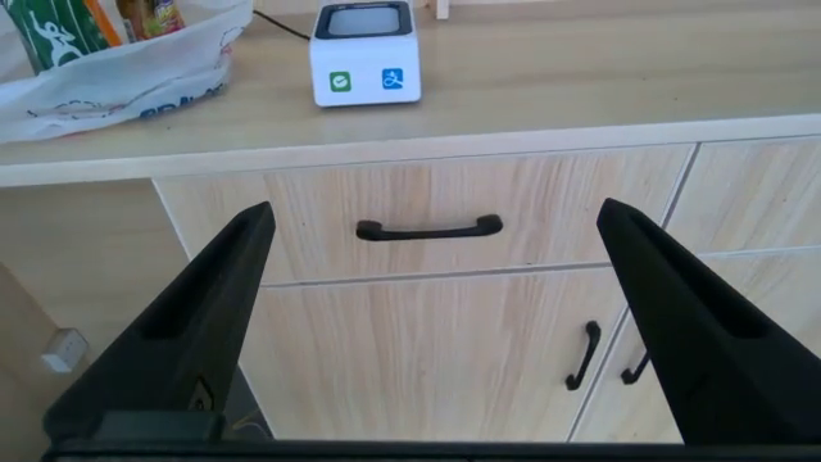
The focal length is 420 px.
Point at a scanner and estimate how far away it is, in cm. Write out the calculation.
Pixel: (366, 54)
Edges: (309, 54), (418, 50)
Size in the image = sqrt((418 - 309)^2 + (54 - 50)^2) = 109 px
Actual size: about 9.2 cm
Depth = focal length * actual size / size in the image = 420 * 9.2 / 109 = 35.4 cm
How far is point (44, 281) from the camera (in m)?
1.010
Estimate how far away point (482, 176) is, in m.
0.362
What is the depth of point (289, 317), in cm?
46.0
